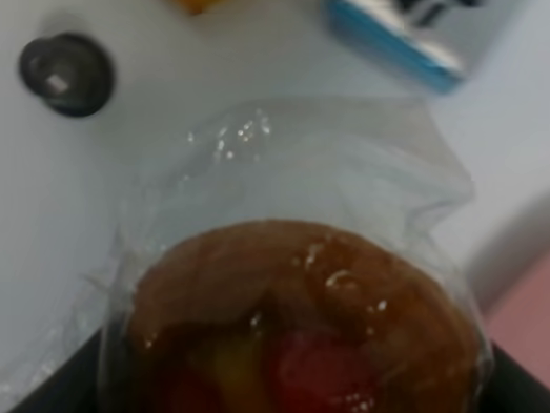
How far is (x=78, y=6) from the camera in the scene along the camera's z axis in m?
0.274

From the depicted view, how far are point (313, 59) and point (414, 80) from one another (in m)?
0.042

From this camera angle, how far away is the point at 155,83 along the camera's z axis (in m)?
0.271

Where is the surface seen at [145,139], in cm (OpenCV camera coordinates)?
(-5.6, -2.9, 27.4)

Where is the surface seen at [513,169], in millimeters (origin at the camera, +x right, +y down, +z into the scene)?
(92, -14, 248)

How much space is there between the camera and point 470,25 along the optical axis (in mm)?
241

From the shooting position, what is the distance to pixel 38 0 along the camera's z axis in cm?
27.6

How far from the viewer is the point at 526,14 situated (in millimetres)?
245

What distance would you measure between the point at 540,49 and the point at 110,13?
0.175 metres

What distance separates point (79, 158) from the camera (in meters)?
0.276

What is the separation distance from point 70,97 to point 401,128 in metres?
0.140

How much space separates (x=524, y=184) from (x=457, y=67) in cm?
5.2

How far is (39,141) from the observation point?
0.912 feet

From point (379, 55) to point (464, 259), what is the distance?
0.089m

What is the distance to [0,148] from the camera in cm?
28.0

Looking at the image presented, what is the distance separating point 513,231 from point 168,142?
5.72 inches

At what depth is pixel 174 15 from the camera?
0.269 meters

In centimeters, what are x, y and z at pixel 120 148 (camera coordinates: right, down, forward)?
(-6.7, -2.5, 27.5)
